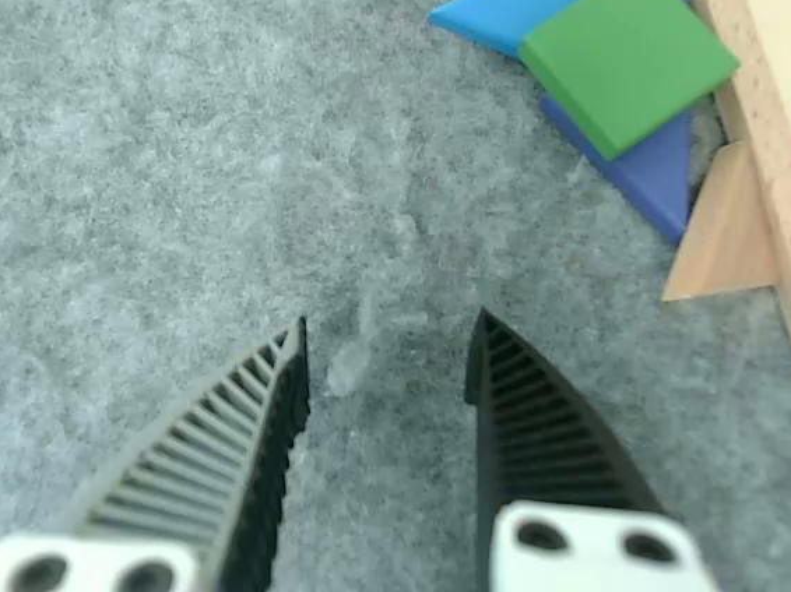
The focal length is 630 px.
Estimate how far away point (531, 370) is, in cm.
11.1
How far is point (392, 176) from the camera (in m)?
0.156
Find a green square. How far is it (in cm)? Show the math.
Location: (626, 57)
Edge pixels: (566, 108), (686, 6)
Size in the image = sqrt((686 - 566)**2 + (108 - 6)**2) = 157 px
Actual size ~ 3.6 cm
Depth = focal length * actual size / size in the image = 630 * 3.6 / 157 = 14.4 cm
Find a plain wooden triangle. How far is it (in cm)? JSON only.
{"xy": [727, 253], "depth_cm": 13.7}
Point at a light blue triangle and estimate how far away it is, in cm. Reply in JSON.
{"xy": [494, 16], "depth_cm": 15.4}
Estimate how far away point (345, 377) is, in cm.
14.6
